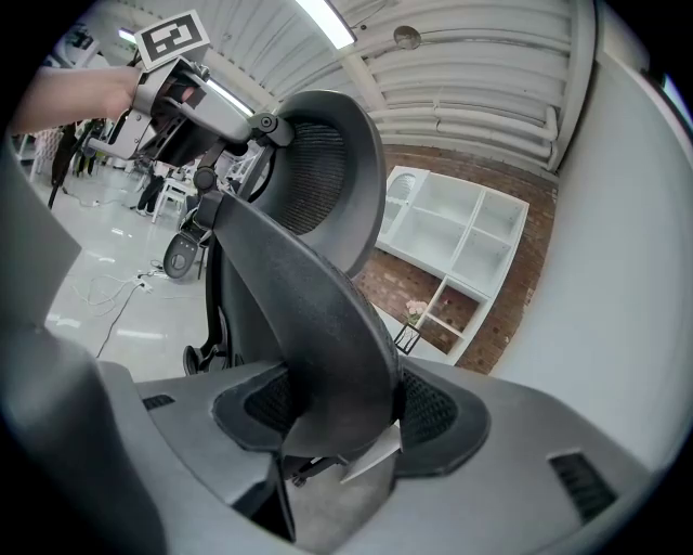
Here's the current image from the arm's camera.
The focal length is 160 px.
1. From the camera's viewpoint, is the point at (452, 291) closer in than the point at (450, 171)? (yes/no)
Yes.
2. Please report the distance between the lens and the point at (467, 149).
1140 mm.
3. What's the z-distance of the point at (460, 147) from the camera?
1178 mm.
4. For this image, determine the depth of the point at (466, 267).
990 mm.
